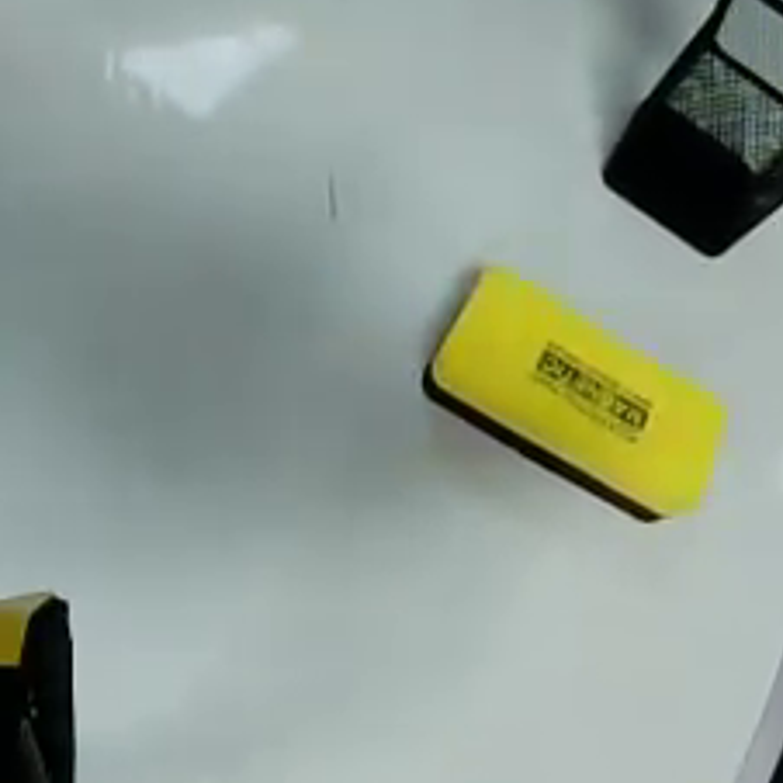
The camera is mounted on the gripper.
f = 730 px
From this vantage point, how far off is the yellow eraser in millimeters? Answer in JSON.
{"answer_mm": 266}
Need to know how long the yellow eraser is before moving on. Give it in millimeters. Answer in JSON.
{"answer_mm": 115}
